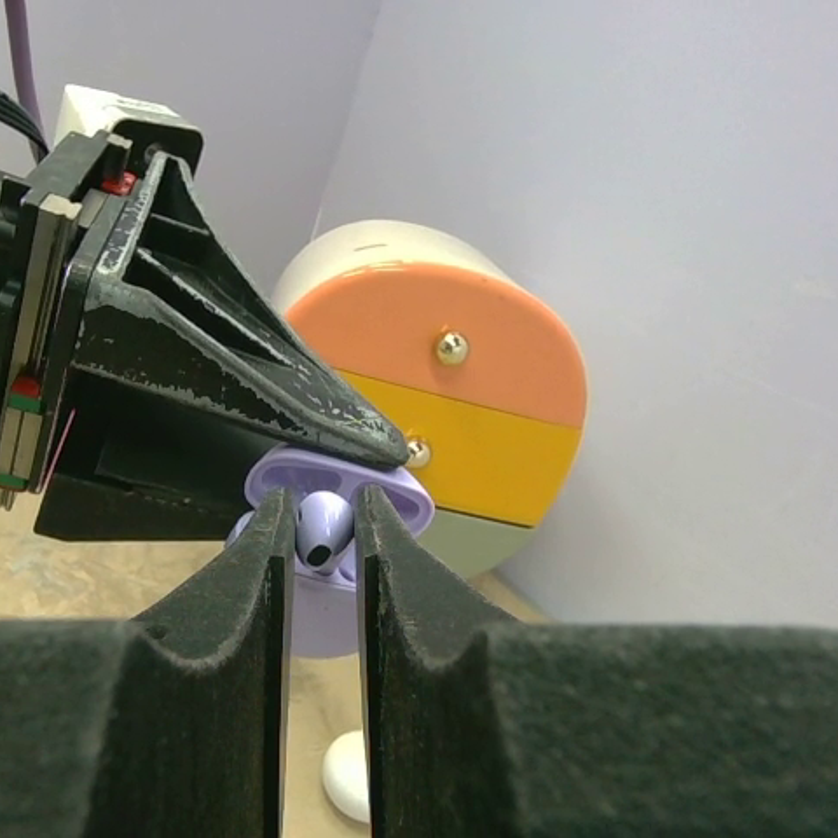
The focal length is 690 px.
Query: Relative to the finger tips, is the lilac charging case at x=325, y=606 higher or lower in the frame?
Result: Lower.
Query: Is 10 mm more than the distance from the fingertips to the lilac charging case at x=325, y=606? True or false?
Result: False.
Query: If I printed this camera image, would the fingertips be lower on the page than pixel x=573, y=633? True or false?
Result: False.
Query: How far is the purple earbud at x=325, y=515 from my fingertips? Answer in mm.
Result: 8 mm.
